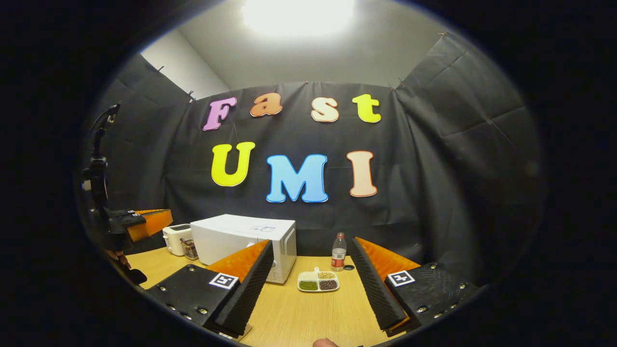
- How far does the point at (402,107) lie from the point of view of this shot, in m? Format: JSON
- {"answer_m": 0.865}
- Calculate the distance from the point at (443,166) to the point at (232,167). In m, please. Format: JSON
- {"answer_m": 1.202}
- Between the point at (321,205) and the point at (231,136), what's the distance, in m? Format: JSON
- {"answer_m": 0.763}
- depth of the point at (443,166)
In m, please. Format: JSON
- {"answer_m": 0.583}
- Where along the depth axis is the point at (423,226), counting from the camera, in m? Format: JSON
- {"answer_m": 0.660}
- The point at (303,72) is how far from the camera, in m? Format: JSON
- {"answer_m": 2.049}
